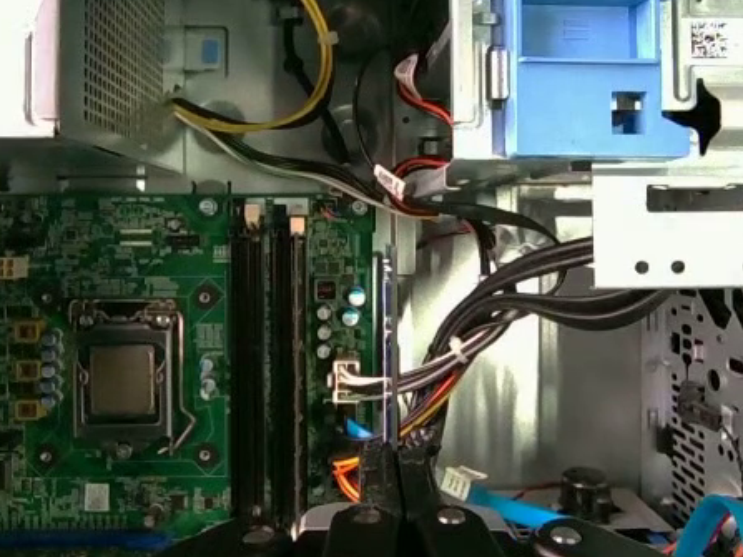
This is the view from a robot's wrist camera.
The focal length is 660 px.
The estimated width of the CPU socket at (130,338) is 4.6 centimetres.
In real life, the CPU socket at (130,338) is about 6.5 centimetres long.
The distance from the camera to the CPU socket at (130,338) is 30.8 centimetres.
